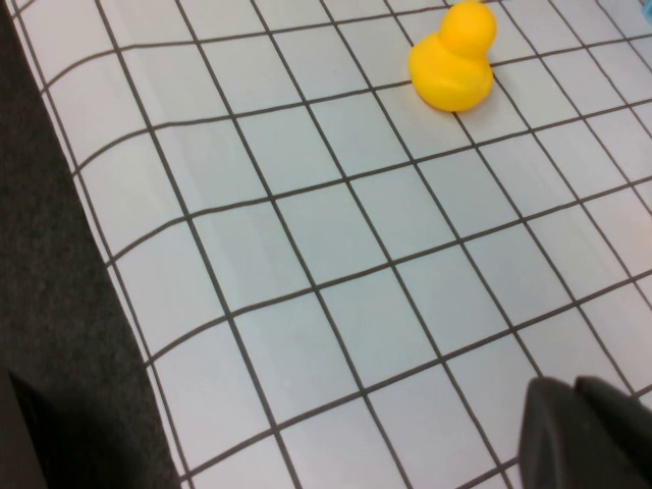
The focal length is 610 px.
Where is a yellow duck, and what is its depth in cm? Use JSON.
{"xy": [452, 62], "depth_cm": 31.3}
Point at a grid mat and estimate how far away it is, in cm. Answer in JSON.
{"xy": [306, 255], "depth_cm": 26.2}
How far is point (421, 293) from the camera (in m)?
0.268
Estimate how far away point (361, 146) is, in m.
0.300
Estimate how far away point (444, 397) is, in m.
0.248
